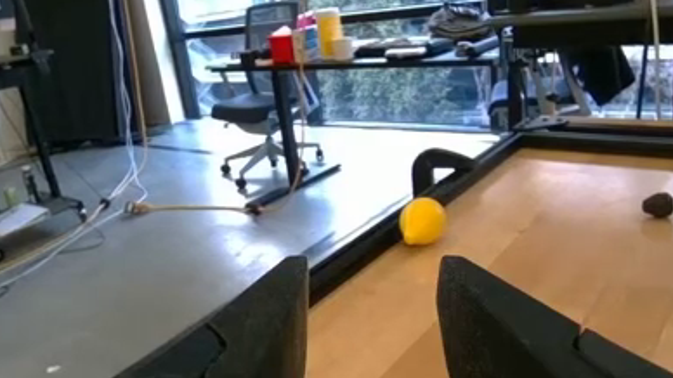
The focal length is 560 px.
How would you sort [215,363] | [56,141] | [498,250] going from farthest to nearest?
[56,141] → [498,250] → [215,363]

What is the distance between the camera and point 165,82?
415.1 centimetres

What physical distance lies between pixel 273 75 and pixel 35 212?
131.0cm

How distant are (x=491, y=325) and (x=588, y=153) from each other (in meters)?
0.708

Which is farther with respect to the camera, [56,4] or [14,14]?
[56,4]

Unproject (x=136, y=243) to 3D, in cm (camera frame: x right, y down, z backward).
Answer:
(-87.3, 23.8, -242.7)

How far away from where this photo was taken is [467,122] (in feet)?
11.280

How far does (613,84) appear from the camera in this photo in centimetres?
237.7

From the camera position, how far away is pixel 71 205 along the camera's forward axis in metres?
2.712

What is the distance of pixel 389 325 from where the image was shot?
41.2 cm

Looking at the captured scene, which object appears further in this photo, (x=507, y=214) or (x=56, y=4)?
(x=56, y=4)

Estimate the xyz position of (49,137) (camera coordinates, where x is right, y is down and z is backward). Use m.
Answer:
(-2.012, -0.358, -3.876)

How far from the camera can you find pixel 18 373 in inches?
64.35

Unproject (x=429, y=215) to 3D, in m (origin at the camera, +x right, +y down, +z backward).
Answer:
(0.085, 0.025, -0.522)

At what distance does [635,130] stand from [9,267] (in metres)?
2.439

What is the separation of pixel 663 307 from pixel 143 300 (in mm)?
1832

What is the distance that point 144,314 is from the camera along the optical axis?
1.868 metres

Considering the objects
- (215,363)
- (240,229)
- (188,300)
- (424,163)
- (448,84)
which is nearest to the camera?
(215,363)

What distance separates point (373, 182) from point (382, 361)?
2423 millimetres

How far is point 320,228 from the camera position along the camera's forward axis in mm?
2365

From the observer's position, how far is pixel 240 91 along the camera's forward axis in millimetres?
3680

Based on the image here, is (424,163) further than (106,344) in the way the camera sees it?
No

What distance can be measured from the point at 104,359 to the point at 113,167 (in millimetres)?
2162
